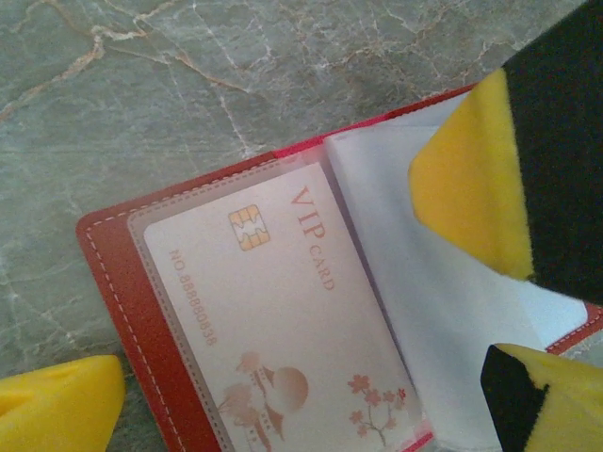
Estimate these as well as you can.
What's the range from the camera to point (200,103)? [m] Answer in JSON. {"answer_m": 0.112}
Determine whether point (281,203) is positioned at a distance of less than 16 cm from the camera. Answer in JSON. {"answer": true}
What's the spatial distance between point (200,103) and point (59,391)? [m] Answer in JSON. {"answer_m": 0.082}
